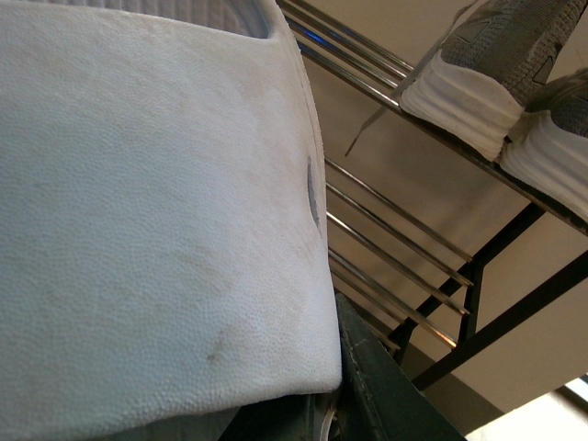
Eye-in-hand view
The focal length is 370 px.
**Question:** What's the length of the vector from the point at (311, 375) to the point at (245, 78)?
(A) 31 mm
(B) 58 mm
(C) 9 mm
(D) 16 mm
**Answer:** (B) 58 mm

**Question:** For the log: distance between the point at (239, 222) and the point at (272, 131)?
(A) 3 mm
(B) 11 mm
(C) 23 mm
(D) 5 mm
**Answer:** (C) 23 mm

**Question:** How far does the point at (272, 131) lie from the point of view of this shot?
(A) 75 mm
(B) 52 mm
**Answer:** (A) 75 mm

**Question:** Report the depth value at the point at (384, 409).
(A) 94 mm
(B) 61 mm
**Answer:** (B) 61 mm

